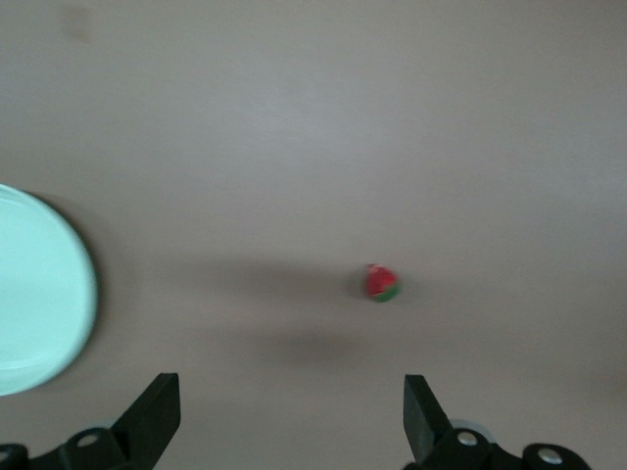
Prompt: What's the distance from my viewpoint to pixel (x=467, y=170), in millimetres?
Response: Roughly 363 mm from the viewpoint.

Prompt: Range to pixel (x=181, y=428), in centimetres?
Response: I'd estimate 38.4 cm.

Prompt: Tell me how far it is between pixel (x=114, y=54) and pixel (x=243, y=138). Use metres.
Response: Straight line: 0.136 m.

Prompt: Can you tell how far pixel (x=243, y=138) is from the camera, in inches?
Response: It's roughly 13.8 in from the lens.

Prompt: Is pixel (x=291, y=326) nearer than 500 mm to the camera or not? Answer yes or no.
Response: Yes

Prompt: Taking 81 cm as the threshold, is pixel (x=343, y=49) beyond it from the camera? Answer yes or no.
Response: No

